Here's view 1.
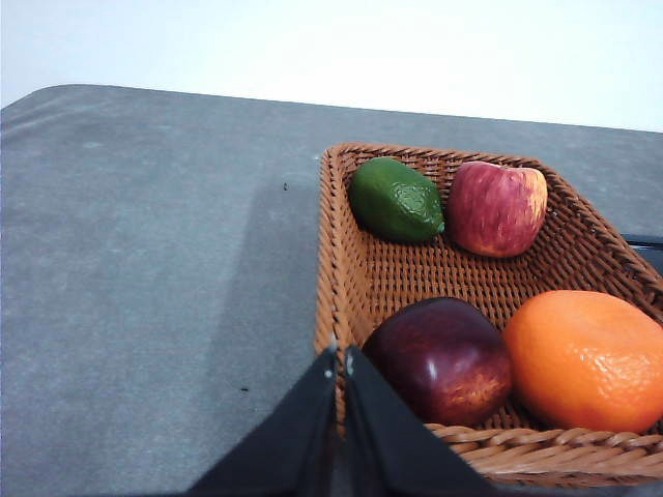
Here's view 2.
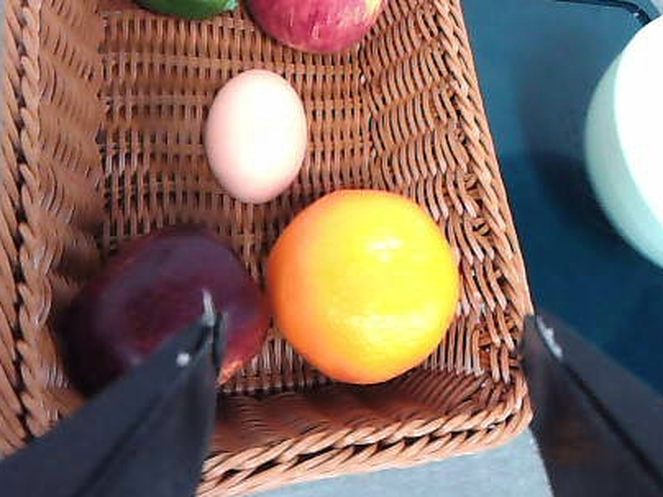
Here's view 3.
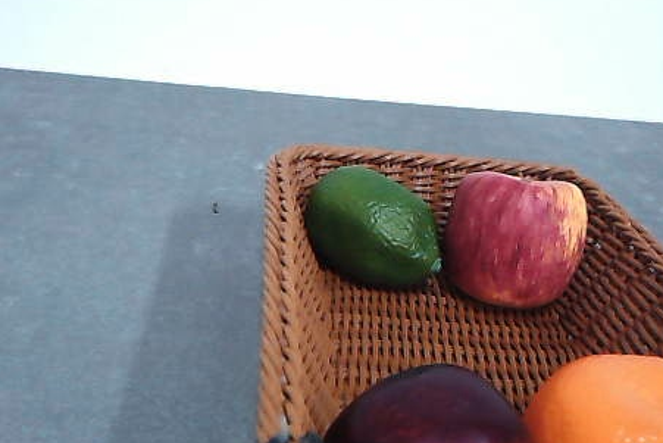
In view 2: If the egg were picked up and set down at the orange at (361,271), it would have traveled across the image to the right.
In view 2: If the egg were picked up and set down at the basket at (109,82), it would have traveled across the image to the left.
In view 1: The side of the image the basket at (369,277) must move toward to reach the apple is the right.
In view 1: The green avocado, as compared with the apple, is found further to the left in the image.
